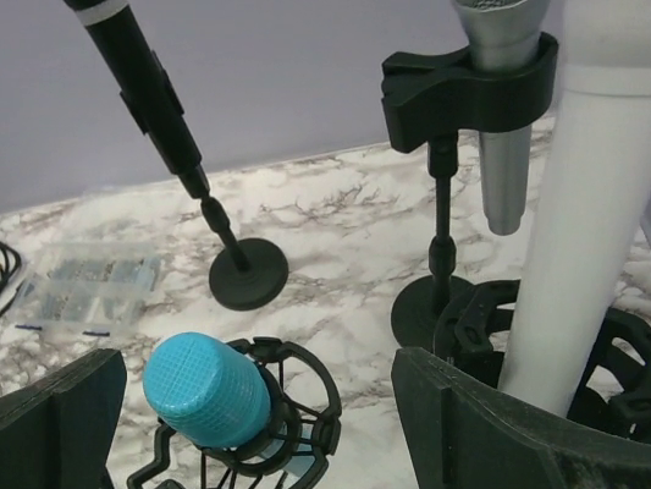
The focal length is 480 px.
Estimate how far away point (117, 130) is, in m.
0.724
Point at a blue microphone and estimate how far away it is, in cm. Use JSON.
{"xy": [204, 388], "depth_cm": 18.6}
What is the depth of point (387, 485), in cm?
47.8
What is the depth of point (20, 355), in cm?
69.2
